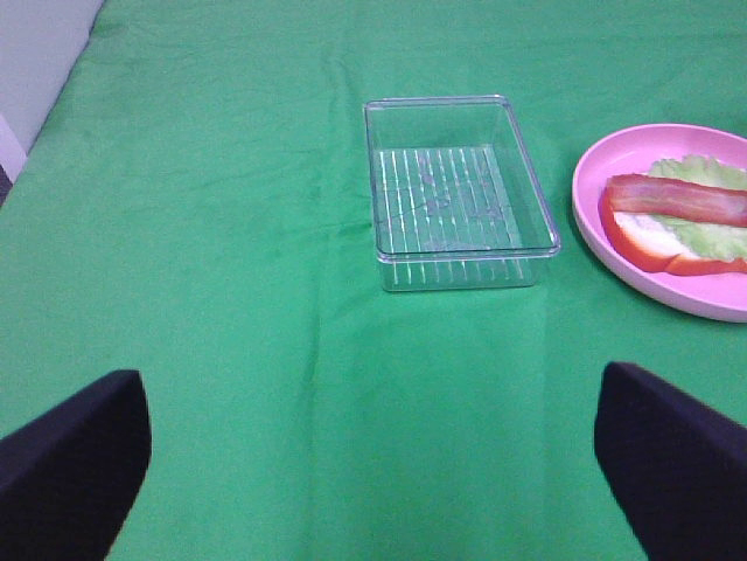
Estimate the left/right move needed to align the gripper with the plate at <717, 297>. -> 0.263 m to the right to line up with the plate at <717, 297>.
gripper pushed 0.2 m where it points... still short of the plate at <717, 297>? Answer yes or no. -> Yes
